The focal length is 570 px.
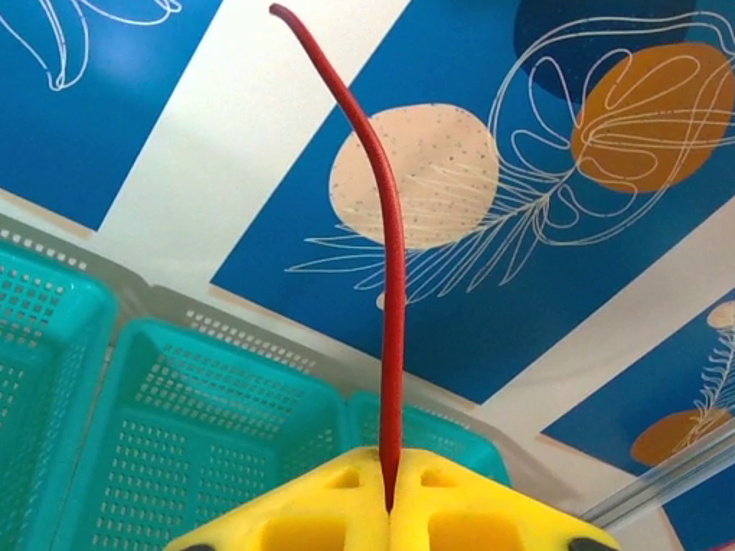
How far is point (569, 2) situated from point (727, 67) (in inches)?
6.91

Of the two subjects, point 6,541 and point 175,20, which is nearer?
point 6,541

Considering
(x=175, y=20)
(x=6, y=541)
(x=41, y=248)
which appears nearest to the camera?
(x=6, y=541)

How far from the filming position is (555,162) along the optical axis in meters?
0.568

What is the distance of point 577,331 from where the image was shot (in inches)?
28.46

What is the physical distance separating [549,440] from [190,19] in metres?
0.751

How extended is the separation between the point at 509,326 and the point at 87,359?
0.472 m

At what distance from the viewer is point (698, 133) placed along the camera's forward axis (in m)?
0.559

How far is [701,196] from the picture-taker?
0.606 meters

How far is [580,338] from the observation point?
731mm

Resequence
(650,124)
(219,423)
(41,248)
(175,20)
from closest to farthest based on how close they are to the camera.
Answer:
(175,20), (650,124), (41,248), (219,423)

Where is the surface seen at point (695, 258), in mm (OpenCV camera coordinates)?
(391, -20, 662)

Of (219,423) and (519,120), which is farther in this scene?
(219,423)

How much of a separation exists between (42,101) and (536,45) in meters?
0.435

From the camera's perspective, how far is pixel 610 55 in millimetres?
504

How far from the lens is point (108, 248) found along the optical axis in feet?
1.951

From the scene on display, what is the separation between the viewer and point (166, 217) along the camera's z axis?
1.886 feet

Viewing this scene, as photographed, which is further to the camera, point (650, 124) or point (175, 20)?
point (650, 124)

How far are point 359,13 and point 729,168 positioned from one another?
0.423 metres

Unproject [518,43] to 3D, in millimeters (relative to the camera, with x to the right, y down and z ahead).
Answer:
(133, -204, 492)

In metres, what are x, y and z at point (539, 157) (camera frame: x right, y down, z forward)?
(0.173, -0.118, 0.564)

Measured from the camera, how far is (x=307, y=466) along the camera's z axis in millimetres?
642

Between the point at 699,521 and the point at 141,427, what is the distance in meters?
0.846
